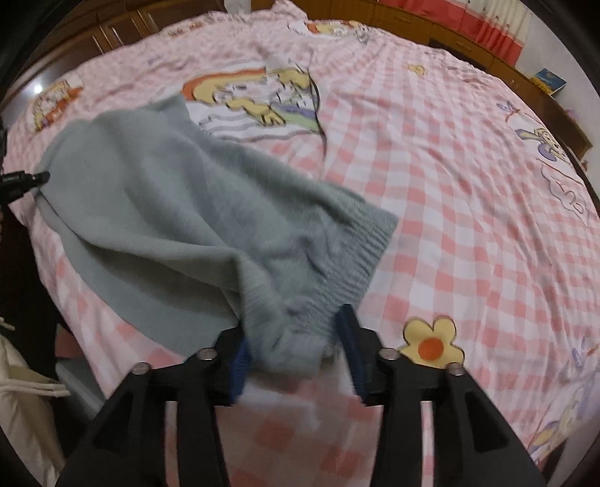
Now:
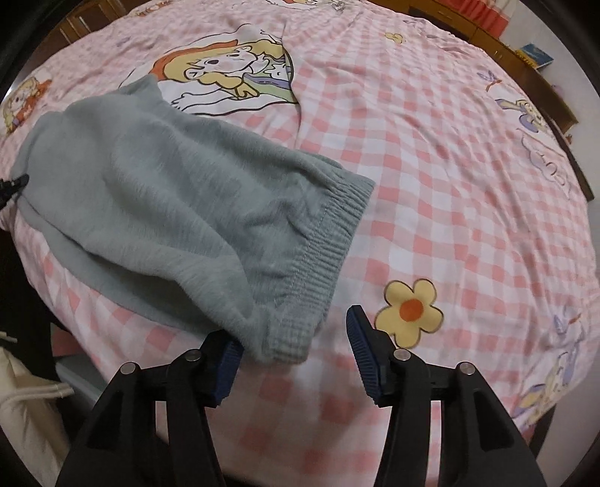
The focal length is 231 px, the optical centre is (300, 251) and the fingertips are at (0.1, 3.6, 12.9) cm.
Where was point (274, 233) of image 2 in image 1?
[292, 268]
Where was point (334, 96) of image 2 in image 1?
[359, 127]
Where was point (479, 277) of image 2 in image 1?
[500, 314]
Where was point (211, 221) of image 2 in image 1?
[231, 246]
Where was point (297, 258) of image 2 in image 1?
[314, 296]
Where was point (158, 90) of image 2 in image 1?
[186, 110]
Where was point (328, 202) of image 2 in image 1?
[349, 240]
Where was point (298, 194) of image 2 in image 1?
[319, 229]
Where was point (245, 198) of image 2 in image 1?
[266, 229]
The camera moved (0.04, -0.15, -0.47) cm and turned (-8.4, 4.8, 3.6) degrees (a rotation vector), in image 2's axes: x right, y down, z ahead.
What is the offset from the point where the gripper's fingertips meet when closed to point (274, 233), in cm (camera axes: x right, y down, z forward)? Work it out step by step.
Match in image 1: (292, 268)
Lens distortion: small
Corrected for the turn = (292, 268) rotated by (8.4, -4.8, -3.6) degrees = (273, 235)
Parallax in y = 235 - 233 = 2 px, too small to triangulate
Depth by eye ≈ 13.9 cm
Right of the camera = (x - centre x) * depth / focal length = (274 - 300) * 13.9 / 231 = -1.6 cm
Down from the camera = (y - centre y) * depth / focal length = (233 - 251) * 13.9 / 231 = -1.1 cm
From the fingertips = (right, down, depth) - fingertips = (-1.6, -1.1, 13.9) - (0.1, 3.6, 12.9) = (-1.7, -4.7, 1.0) cm
Between the fingers? no
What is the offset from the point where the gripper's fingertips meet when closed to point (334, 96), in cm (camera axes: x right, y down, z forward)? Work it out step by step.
Match in image 1: (359, 127)
Lens distortion: too large to triangulate
Depth by eye ≈ 22.0 cm
Right of the camera ≈ 3.9 cm
Down from the camera ≈ -17.9 cm
From the fingertips = (right, down, depth) - fingertips = (3.9, -17.9, 22.0) - (0.1, 3.6, 12.9) = (3.8, -21.5, 9.1) cm
Between the fingers? no
